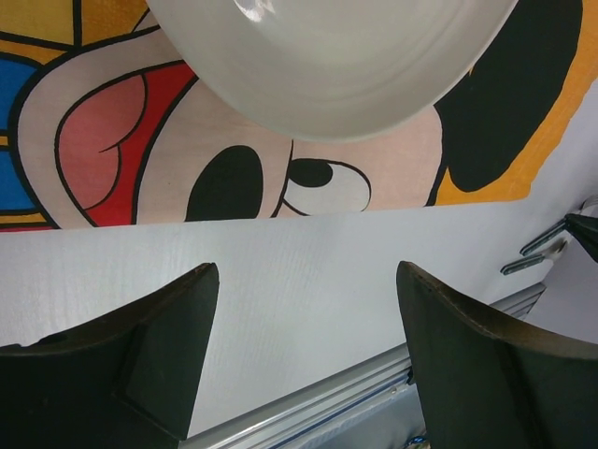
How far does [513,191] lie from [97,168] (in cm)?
38.7

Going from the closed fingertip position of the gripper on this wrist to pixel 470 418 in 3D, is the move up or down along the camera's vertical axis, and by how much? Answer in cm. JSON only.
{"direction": "down", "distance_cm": 2.5}

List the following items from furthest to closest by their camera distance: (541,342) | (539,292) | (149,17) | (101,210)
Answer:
(539,292) > (101,210) > (149,17) > (541,342)

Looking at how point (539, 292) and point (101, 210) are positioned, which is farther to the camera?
point (539, 292)

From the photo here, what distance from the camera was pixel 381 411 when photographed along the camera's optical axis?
563 mm

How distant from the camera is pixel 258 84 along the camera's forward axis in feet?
0.492

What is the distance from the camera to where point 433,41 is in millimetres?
193

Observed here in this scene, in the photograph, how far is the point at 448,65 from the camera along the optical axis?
195 mm

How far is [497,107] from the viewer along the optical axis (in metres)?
0.279

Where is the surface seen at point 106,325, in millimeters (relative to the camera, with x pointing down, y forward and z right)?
(24, 84, -46)

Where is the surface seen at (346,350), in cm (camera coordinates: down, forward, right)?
(13.1, 38.2, 4.4)

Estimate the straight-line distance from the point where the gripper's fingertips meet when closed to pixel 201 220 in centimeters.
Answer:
7.0

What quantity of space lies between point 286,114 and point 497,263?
44.6 centimetres

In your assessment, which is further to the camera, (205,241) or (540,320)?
(540,320)

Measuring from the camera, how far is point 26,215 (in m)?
0.142

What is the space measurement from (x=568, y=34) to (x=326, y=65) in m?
0.229

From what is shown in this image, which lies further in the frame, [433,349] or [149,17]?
[149,17]

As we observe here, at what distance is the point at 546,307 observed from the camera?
0.754 metres

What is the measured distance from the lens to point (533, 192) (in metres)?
0.422

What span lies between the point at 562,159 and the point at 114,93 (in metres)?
0.464

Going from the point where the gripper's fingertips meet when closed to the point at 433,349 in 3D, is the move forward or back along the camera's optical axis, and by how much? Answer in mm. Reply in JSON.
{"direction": "back", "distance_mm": 43}

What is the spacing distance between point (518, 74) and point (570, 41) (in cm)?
5.9

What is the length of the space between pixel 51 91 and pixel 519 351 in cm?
15.4

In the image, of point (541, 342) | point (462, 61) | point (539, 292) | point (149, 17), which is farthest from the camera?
point (539, 292)

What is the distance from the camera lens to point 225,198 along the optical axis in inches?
7.44

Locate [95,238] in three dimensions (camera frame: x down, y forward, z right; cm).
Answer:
(0.6, 16.3, -9.4)

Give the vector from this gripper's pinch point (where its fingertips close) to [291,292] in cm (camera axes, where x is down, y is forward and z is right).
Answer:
(3.0, 12.0, -1.0)
